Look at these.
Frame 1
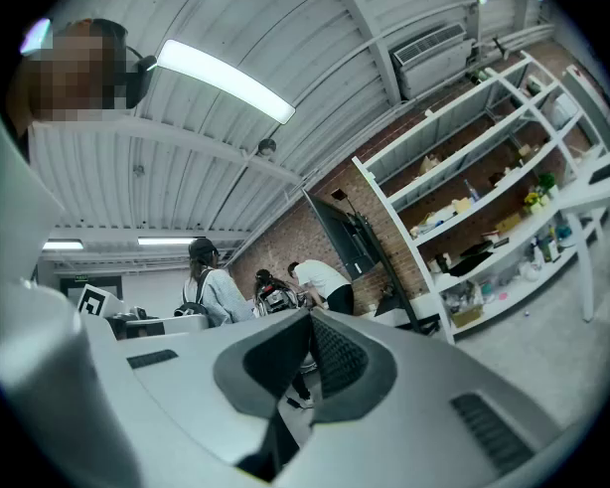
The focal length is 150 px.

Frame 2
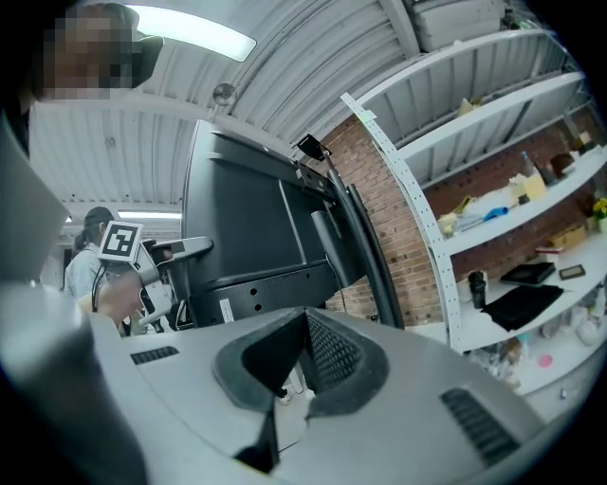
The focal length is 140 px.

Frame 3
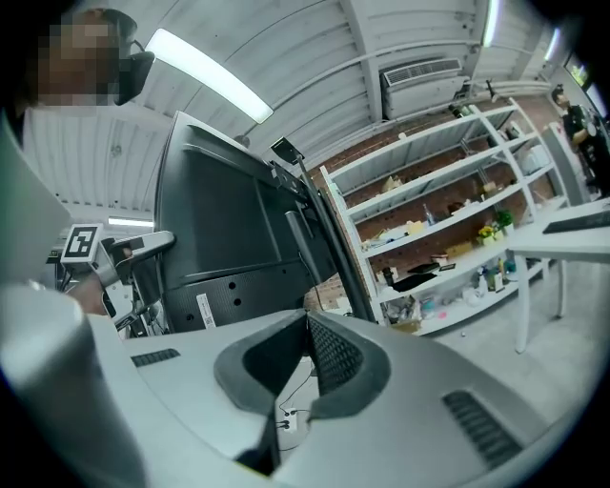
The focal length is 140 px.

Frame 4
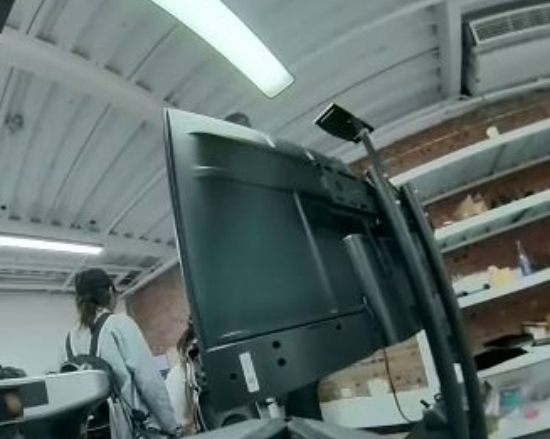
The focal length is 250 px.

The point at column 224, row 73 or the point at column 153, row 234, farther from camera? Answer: the point at column 153, row 234
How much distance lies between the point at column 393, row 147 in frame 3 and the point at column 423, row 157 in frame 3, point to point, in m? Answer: 0.81 m
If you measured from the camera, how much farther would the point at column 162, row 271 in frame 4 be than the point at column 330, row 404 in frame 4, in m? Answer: 1.74 m
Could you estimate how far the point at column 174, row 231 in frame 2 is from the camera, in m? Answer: 2.95 m
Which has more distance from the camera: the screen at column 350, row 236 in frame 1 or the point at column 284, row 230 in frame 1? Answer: the point at column 284, row 230 in frame 1
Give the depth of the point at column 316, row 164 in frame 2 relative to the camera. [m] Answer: 1.63 m
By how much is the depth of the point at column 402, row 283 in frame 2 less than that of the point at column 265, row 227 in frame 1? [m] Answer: 2.06 m
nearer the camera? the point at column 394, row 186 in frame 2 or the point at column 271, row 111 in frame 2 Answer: the point at column 394, row 186 in frame 2
